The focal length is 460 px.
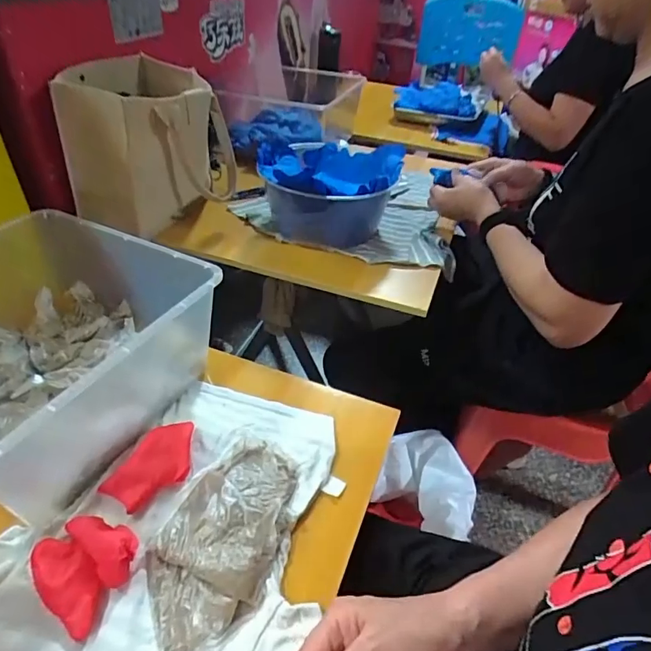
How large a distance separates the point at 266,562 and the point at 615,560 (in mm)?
270

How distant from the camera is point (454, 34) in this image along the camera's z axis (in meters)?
2.465

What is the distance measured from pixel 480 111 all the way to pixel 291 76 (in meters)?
0.615

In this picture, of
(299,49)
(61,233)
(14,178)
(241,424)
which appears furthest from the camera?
(299,49)

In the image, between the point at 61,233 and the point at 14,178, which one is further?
the point at 14,178

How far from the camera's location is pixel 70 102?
626mm

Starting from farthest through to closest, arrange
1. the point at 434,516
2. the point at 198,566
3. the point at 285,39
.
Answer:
the point at 285,39
the point at 434,516
the point at 198,566

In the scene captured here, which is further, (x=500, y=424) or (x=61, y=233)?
(x=500, y=424)

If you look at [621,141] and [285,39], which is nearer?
[621,141]

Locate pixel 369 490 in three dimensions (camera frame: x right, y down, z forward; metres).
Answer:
(0.045, 0.171, 0.479)

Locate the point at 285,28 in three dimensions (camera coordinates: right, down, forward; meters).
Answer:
(-0.109, -0.804, 1.252)

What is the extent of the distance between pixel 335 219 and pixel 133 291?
12.23 inches

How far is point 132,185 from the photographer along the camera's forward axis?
0.727 m

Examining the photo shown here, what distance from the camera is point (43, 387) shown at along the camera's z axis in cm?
52.2

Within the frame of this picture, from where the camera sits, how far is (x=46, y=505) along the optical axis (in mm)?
430

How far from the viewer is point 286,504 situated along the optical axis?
0.449 m

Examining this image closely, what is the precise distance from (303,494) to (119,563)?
17.1 centimetres

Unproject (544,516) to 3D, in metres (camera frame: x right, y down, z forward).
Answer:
(0.474, 0.412, 0.998)

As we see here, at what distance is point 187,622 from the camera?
371mm

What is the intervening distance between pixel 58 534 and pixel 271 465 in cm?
20.0

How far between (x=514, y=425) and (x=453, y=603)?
21.68 inches

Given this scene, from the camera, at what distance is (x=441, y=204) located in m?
0.751

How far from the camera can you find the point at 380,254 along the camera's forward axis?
739 millimetres
